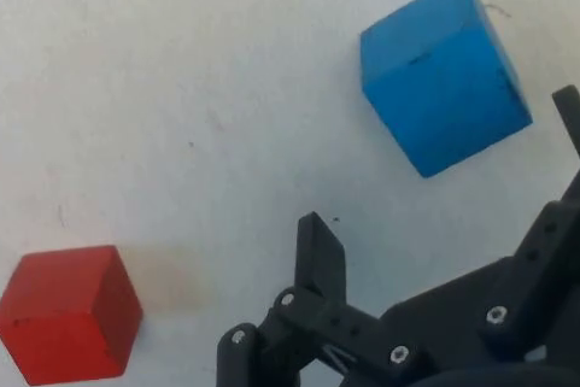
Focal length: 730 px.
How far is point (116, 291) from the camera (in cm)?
37.8
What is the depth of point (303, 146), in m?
0.347
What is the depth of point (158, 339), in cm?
43.0
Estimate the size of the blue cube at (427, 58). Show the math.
Real size ~ 6.7 cm
Opposite edges: (401, 7), (476, 150)
Size in pixels = sqrt((476 - 401)**2 + (150 - 7)**2) = 161 px
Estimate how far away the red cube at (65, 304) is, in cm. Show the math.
Real size ~ 6.6 cm
Opposite edges: (59, 251), (74, 379)
Size in pixels = sqrt((74 - 59)**2 + (379 - 251)**2) = 129 px
Distance = focal length * real size / size in pixels = 730 * 6.6 / 129 = 37.3 cm
